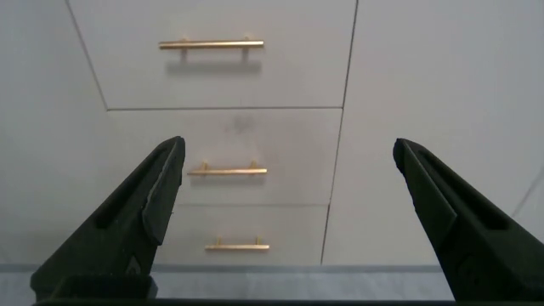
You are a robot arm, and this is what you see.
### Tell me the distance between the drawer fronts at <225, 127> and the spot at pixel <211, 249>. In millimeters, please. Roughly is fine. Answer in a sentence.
Taking depth into account, the drawer fronts at <225, 127> and the spot at pixel <211, 249> are 385 millimetres apart.

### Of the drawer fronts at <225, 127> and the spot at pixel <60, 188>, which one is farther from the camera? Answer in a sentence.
Of the spot at pixel <60, 188> and the drawer fronts at <225, 127>, the one with the larger depth is the spot at pixel <60, 188>.

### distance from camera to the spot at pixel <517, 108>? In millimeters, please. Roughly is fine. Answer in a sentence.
The spot at pixel <517, 108> lies at roughly 499 millimetres from the camera.

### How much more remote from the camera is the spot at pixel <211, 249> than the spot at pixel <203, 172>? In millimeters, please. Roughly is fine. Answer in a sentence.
Taking the spot at pixel <203, 172> as the reference, the spot at pixel <211, 249> is farther away by 178 millimetres.

